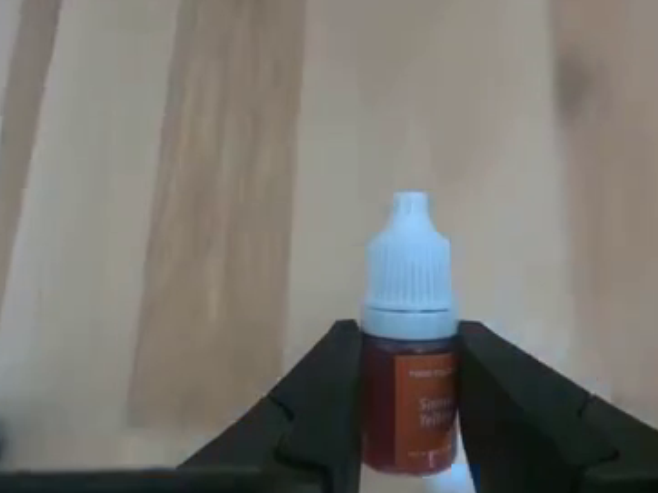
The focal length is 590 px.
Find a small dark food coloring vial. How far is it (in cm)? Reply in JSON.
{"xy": [408, 309], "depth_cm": 9.7}
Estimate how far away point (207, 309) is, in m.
0.18
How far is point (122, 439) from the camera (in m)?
0.17
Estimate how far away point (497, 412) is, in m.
0.08
